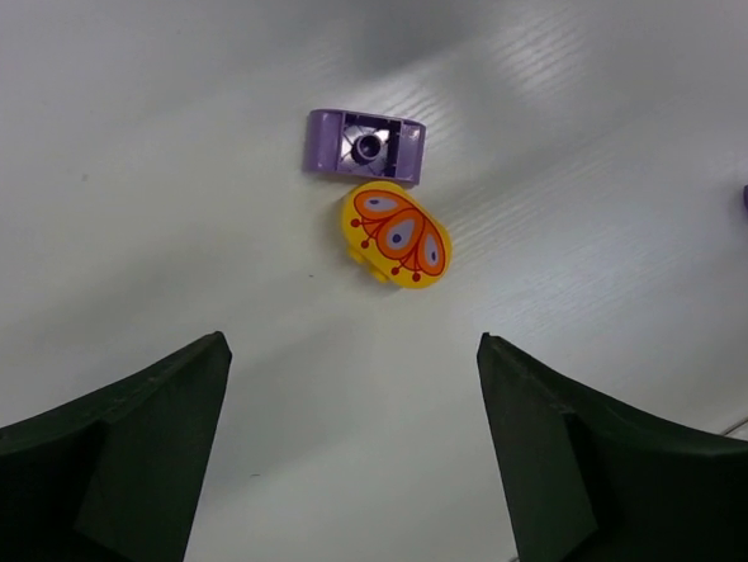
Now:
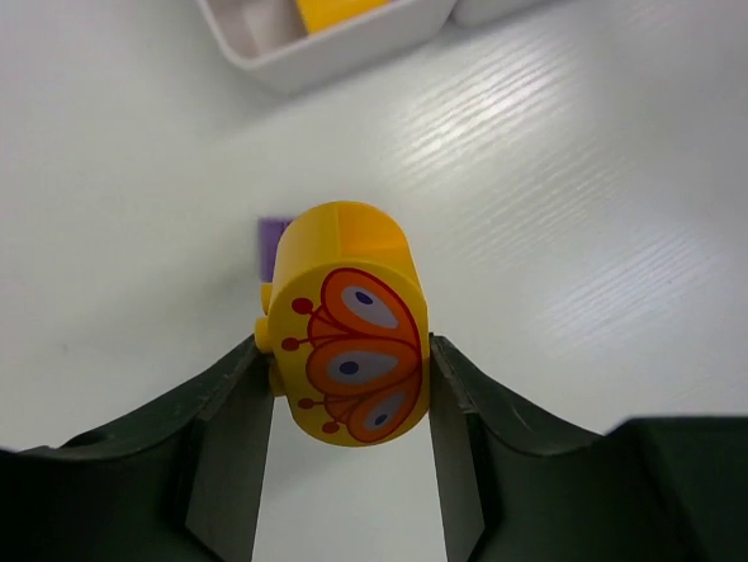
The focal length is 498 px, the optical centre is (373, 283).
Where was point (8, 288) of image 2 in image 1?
[29, 105]
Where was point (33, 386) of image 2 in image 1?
[46, 217]
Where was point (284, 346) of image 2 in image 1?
moved
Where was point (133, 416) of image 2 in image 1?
on the gripper
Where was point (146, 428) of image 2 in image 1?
on the gripper
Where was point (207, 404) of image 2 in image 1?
on the gripper
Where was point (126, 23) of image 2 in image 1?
out of view
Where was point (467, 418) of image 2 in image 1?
on the gripper
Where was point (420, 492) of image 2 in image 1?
[438, 348]
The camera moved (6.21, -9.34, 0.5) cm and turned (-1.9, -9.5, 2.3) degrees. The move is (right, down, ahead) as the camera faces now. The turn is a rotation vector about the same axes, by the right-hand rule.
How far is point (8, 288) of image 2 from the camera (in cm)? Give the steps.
Match in image 1: (29, 105)
Lens distortion: small
With the camera's turn undone = (29, 105) rotated by (1.9, 9.5, -2.3) degrees = (130, 115)
Shift in y = 115 - 288 = -173 px
Pixels from centre = 115 - 283 = -168 px
Depth = (focal length * move down - pixels from centre * move ahead) / shift = (498 * (-9.34) - (-168) * 0.5) / (-173) = (-4651.32 - (-84)) / (-173) = -4567.32 / (-173) = 26.4 cm
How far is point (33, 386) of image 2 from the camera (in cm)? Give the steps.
Match in image 1: (46, 217)
Lens distortion: small
With the camera's turn undone = (46, 217) rotated by (1.9, 9.5, -2.3) degrees = (150, 217)
Shift in y = 217 - 386 = -169 px
Pixels from centre = 217 - 283 = -66 px
Depth = (focal length * move down - pixels from centre * move ahead) / shift = (498 * (-9.34) - (-66) * 0.5) / (-169) = (-4651.32 - (-33)) / (-169) = -4618.32 / (-169) = 27.3 cm
